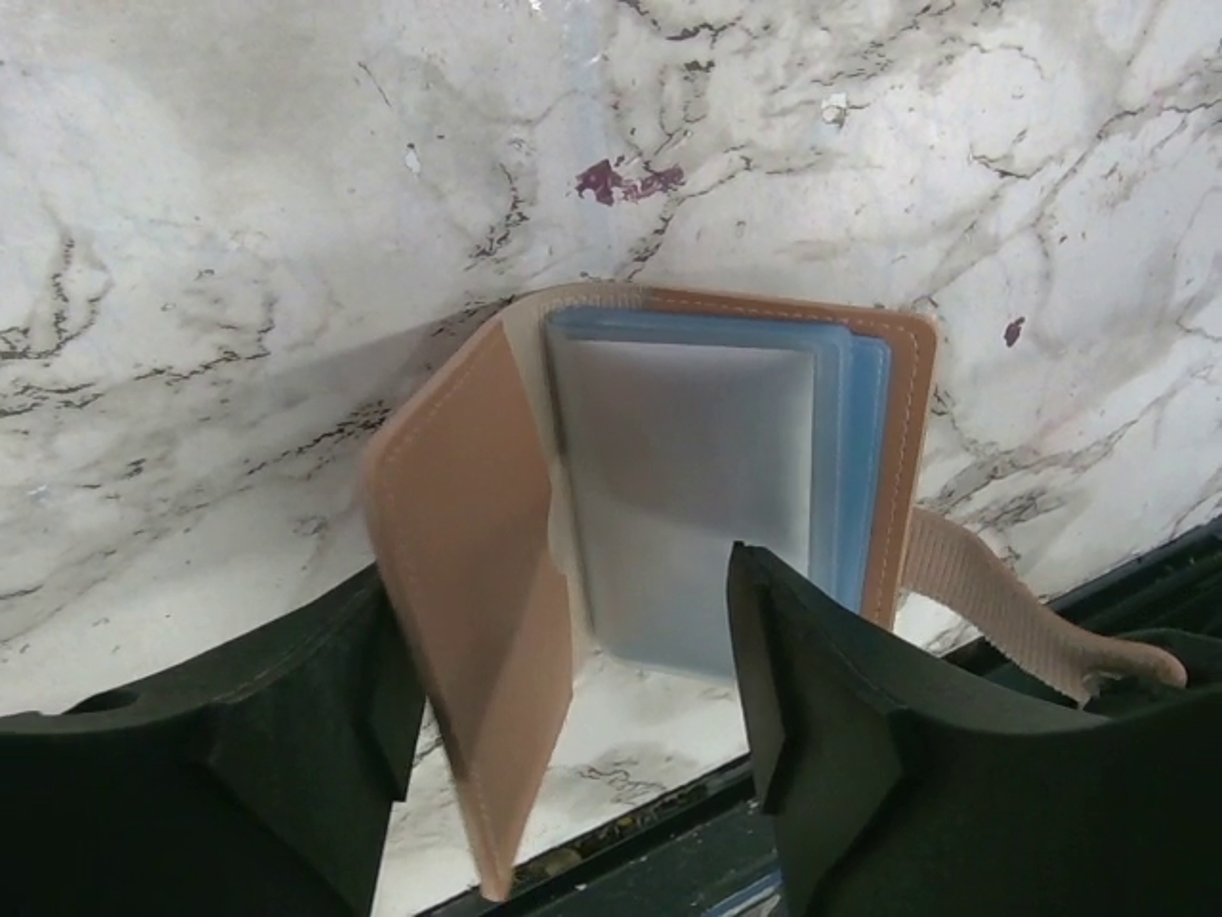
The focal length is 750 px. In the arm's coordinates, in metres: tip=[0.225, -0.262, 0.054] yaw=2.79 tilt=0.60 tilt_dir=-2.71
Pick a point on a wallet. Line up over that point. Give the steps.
Wallet: pixel (566, 486)
Spot straight below the gripper: (546, 515)
Error right in the image: about 0.010 m
Error up in the image: about -0.001 m
Image right, in the arm's axes = (cos(yaw), sin(yaw)) = (cos(2.79), sin(2.79)) = (-0.939, 0.344)
Image up, in the arm's axes = (-sin(yaw), cos(yaw)) = (-0.344, -0.939)
Move = error right * image right + error up * image up = 0.010 * (-0.939, 0.344) + (-0.001) * (-0.344, -0.939) = (-0.009, 0.004) m
Target = tip + move = (0.225, -0.262) + (-0.009, 0.004) = (0.216, -0.258) m
Distance to move = sqrt((-0.009)^2 + 0.004^2) = 0.010 m
Lined up before moving (within 0.02 m)? 0.010 < 0.02, so yes
